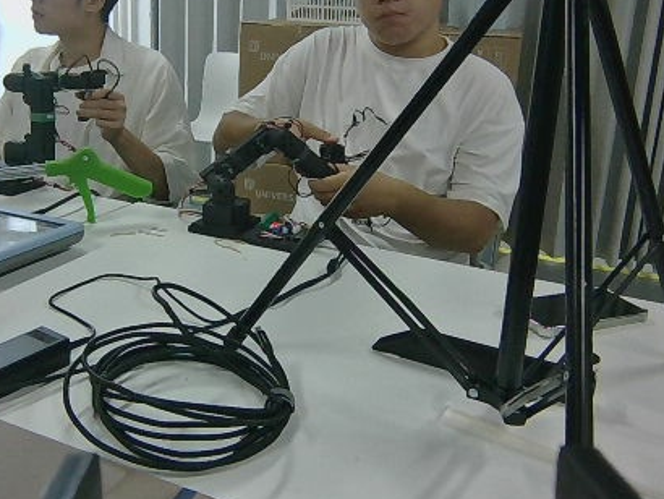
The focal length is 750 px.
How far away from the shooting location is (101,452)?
24.56 inches

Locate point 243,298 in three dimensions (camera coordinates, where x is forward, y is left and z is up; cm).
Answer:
(93.3, 11.0, -6.1)

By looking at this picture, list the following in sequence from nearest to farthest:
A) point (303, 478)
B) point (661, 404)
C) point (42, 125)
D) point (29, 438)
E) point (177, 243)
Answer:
1. point (29, 438)
2. point (303, 478)
3. point (661, 404)
4. point (177, 243)
5. point (42, 125)

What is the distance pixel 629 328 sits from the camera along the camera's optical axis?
0.930 meters

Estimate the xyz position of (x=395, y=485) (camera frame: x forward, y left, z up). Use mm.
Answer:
(621, -50, -187)

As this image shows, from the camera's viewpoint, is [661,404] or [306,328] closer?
[661,404]

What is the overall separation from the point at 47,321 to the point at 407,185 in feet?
2.535

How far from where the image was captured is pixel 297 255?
73.7 centimetres

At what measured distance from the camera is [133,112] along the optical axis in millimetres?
1601

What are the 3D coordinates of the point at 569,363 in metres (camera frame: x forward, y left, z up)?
(0.472, -0.141, -0.068)

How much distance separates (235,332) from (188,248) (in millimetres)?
320

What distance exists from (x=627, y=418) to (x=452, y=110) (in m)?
0.828

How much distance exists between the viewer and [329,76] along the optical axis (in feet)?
4.945

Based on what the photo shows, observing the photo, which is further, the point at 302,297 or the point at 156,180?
the point at 156,180

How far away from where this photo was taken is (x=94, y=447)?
633 millimetres

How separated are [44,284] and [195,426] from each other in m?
0.398

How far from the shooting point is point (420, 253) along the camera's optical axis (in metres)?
1.450

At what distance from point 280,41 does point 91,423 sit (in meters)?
2.032

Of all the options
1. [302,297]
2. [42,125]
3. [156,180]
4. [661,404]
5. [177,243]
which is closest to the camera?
[661,404]

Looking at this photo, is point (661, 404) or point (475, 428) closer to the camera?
point (475, 428)

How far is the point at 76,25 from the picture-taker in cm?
159.8

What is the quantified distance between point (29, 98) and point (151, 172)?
335mm

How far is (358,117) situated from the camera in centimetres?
147.2
